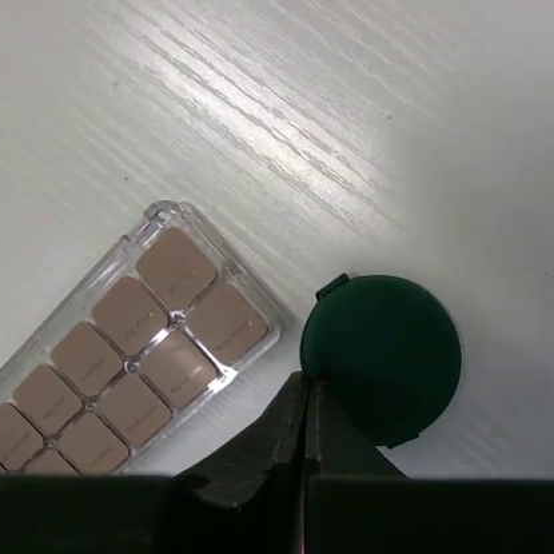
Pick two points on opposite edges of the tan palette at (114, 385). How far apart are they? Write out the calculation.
Real size ≈ 5.1 cm
Edges: (48, 320), (163, 433)
Size in pixels = sqrt((163 - 48)^2 + (433 - 320)^2) = 161 px
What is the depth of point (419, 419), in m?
0.15
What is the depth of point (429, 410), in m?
0.15
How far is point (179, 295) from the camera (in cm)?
14.8
